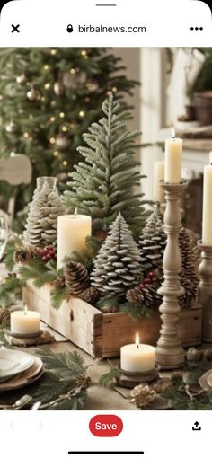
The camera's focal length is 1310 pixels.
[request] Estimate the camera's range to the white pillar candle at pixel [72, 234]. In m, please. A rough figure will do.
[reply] 2.9 m
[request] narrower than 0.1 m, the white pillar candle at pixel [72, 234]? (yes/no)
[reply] yes
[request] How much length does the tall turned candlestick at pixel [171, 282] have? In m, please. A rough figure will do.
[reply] 0.4 m
